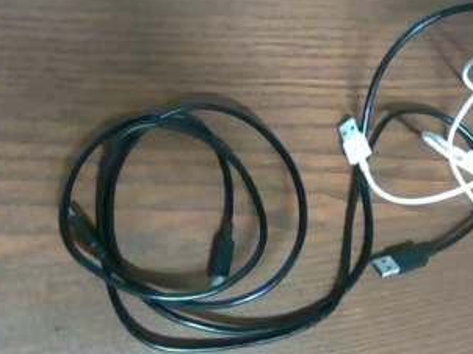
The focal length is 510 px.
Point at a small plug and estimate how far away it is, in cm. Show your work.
Pixel: (223, 246)
Edges: (215, 285), (227, 222)
Span in pixels = √((227 - 215)² + (285 - 222)²) = 64 px
Real span ≈ 3.6 cm
Distance = focal length × real span / span in pixels = 510 × 3.6 / 64 = 28.7 cm
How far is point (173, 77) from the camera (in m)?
0.290
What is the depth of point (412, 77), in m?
0.338
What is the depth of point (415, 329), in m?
0.319
